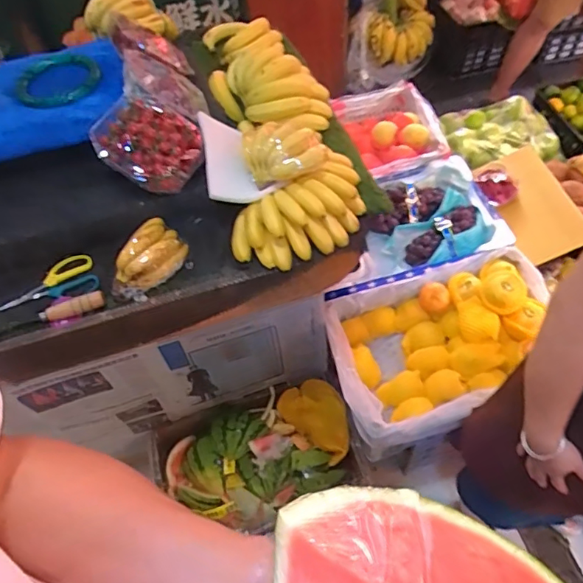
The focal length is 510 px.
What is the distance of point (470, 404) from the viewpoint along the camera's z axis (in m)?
1.070

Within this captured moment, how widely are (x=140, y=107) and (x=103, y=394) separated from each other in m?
0.664

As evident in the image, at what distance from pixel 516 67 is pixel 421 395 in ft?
4.929

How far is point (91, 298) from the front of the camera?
812 millimetres

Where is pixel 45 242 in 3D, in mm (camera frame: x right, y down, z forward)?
(-383, -78, 822)

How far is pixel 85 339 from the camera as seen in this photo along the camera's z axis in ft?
2.696

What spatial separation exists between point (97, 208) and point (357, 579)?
73.1 cm

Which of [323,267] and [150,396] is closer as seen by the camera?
[323,267]

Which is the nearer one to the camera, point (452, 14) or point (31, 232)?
point (31, 232)

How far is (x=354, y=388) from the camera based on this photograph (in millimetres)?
1126

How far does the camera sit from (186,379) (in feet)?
4.003

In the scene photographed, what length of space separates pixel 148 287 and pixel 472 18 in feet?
6.434

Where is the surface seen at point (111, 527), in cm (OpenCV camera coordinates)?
(-12.5, 16.4, 37.0)

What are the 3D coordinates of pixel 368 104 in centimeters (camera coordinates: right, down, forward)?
(25.3, -61.2, 164.8)

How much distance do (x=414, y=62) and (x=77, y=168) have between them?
1.846m

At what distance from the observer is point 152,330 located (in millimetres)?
852

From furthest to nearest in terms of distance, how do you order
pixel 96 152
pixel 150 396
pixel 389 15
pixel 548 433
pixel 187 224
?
1. pixel 389 15
2. pixel 150 396
3. pixel 187 224
4. pixel 96 152
5. pixel 548 433

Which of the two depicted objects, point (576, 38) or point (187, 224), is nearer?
point (187, 224)

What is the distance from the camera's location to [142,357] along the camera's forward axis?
1099 mm

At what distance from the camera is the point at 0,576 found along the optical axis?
299 millimetres

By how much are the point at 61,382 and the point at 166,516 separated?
0.804 meters

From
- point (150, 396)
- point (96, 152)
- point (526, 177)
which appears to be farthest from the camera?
point (526, 177)

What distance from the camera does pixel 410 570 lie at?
0.287m
